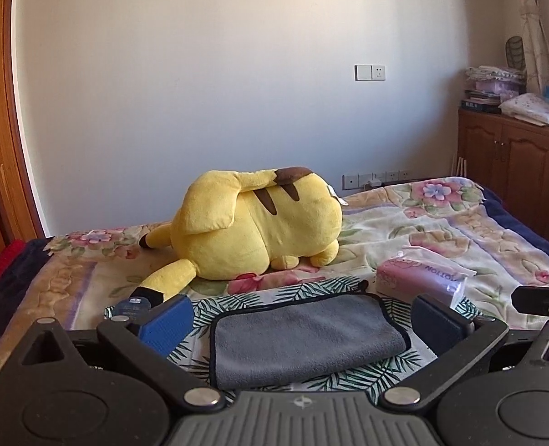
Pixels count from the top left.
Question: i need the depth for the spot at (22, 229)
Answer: 4.7ft.

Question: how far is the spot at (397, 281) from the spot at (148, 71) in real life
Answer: 4.9ft.

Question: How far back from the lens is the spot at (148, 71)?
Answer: 4.8ft.

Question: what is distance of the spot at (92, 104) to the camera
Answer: 4.9ft.

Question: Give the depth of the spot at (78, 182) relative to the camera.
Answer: 5.3ft.

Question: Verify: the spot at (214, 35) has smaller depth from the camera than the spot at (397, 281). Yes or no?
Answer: No.

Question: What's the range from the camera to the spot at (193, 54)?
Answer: 4.8ft.

